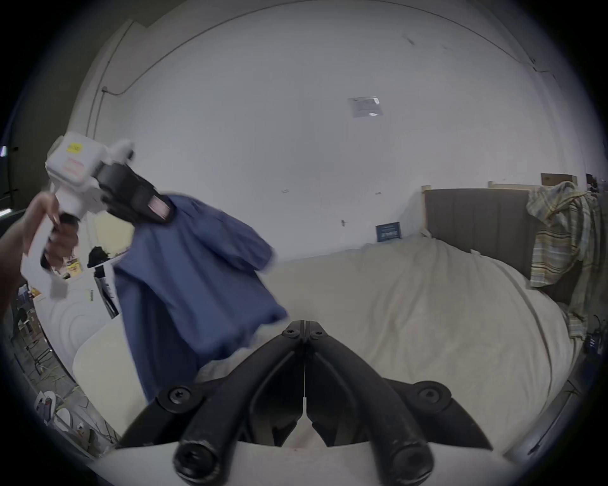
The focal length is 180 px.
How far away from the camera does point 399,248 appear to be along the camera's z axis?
3.092 ft

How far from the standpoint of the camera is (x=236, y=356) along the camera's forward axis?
0.41m

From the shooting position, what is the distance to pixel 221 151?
114.4 cm

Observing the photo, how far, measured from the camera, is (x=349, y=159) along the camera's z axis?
1.09 metres

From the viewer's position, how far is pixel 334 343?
8.1cm

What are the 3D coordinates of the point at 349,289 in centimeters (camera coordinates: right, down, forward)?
(17.1, 17.6, 65.2)

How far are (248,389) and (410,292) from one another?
60.6 cm

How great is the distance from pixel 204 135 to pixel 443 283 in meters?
1.73

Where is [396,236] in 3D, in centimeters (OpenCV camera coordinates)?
(66.0, -4.9, 117.0)

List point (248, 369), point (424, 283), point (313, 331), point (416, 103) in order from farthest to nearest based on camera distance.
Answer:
point (416, 103) > point (424, 283) > point (313, 331) > point (248, 369)

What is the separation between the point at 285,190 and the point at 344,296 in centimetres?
82.6

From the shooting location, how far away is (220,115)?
1076 millimetres

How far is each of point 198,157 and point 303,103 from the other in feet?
2.94

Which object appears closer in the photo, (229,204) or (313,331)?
(313,331)

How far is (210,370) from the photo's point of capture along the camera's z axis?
14.02 inches

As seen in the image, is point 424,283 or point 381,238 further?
point 381,238

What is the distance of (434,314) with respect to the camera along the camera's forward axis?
0.38 meters

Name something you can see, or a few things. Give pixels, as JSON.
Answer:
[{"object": "hanging shirt", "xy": [196, 280]}, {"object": "white washing machine", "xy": [75, 315]}, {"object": "grey headboard", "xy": [477, 220]}]
